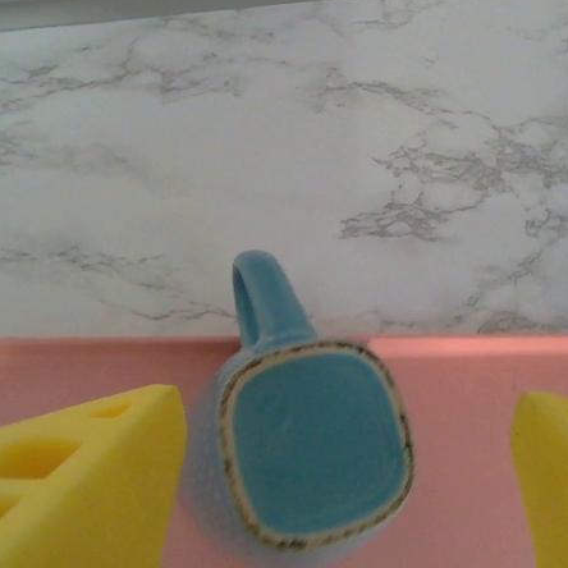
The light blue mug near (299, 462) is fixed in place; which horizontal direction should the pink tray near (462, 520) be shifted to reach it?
left

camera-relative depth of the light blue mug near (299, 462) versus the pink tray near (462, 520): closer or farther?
closer

